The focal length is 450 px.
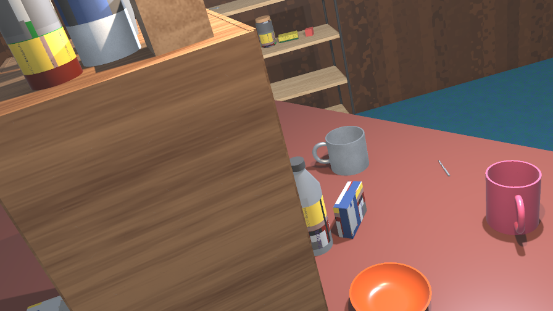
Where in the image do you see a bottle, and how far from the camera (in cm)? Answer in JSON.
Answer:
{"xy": [312, 207], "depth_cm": 77.6}

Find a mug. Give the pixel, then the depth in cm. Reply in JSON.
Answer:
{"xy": [345, 153], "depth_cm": 100.2}

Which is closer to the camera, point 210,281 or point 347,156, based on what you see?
point 210,281

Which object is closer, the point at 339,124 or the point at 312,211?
the point at 312,211

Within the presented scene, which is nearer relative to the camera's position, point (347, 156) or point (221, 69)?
point (221, 69)

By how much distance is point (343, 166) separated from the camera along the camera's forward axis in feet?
3.352

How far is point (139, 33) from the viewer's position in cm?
53.9

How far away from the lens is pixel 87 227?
420 millimetres

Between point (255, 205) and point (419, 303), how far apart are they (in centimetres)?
34.6

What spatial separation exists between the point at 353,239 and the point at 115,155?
54.7 centimetres

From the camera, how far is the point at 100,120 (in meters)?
0.388

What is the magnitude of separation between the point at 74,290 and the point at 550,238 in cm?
70.6

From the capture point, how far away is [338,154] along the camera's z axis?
1.009 metres

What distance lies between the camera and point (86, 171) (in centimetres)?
40.0

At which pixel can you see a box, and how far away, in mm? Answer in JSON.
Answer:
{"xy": [350, 209], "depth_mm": 821}

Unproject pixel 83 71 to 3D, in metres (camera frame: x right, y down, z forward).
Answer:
(-0.184, -0.079, 0.427)

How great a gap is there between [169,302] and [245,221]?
0.120m

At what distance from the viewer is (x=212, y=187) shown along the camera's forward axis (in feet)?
1.487

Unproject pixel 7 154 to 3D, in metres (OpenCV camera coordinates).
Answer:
(-0.222, -0.001, 0.371)

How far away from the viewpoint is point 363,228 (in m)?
0.862
